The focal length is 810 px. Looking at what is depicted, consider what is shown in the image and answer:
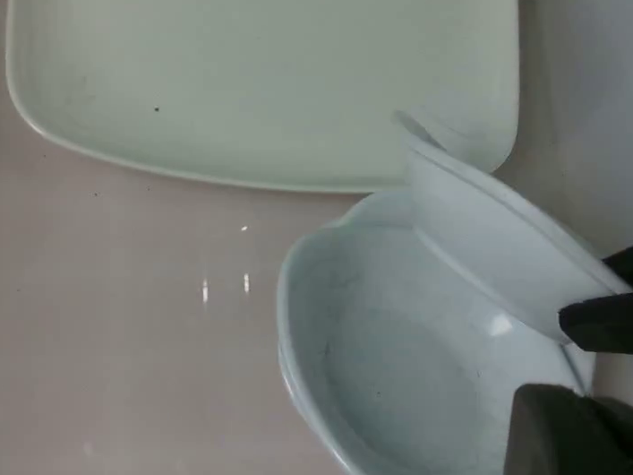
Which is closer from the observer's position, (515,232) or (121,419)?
(515,232)

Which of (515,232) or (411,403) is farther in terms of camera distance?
(411,403)

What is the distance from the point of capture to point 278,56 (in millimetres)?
387

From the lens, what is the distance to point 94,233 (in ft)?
1.166

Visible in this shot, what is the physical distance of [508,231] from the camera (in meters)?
0.265

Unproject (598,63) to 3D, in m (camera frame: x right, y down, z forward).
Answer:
(0.131, -0.081, 0.386)

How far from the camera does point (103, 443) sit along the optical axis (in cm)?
33.4

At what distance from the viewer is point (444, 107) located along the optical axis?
395 mm

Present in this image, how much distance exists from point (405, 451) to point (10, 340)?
172 millimetres

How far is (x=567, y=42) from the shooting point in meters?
0.408

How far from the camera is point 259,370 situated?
354 millimetres

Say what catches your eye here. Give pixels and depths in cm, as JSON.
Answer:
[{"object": "tilted dish", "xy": [482, 237], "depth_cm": 27.9}, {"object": "bowl", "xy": [402, 370], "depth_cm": 34.9}]

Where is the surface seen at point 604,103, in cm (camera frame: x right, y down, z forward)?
(13.2, -6.2, 38.2)

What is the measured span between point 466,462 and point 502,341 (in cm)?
5.3

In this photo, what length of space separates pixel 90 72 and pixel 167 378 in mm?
144

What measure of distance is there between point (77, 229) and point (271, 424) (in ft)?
0.397

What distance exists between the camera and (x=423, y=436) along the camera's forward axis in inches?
13.44
